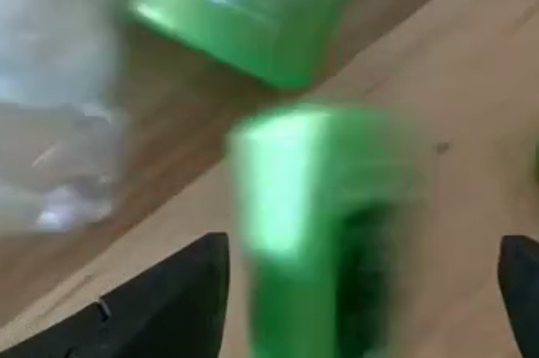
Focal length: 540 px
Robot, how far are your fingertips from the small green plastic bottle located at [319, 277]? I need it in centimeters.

Approximately 1.5 cm.

